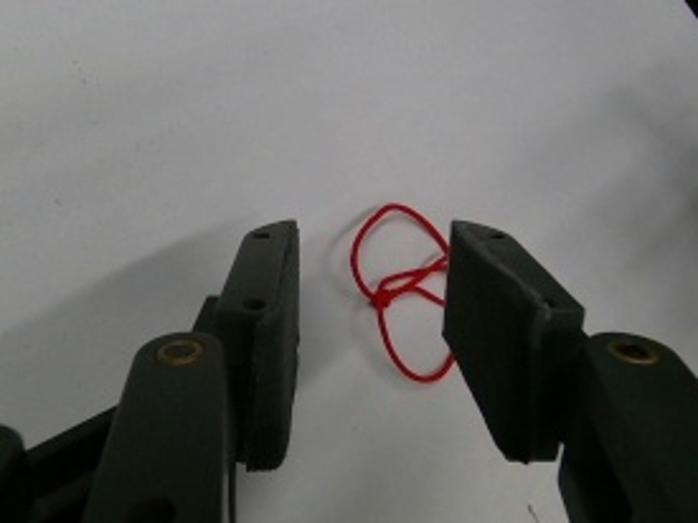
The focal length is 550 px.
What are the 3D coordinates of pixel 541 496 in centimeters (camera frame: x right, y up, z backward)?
(4.9, -6.0, -14.2)

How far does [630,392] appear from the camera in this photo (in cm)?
6.3

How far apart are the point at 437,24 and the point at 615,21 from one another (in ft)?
0.388

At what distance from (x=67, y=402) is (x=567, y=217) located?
157mm

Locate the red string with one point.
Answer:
(381, 295)

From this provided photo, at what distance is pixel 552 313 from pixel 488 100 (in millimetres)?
129

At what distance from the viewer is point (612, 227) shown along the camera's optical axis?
0.647 ft

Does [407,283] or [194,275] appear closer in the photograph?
[194,275]

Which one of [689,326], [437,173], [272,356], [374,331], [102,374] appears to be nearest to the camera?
[272,356]

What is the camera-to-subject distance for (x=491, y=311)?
0.085 m

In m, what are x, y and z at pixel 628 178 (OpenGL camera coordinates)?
(0.107, 0.032, -0.213)

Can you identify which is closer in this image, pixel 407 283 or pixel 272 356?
pixel 272 356

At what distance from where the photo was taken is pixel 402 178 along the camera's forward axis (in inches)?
6.04

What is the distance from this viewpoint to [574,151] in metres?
0.201

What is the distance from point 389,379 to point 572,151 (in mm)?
121

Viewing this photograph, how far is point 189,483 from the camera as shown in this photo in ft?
0.168

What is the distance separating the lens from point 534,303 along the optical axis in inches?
2.93

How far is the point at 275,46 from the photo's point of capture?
0.481ft
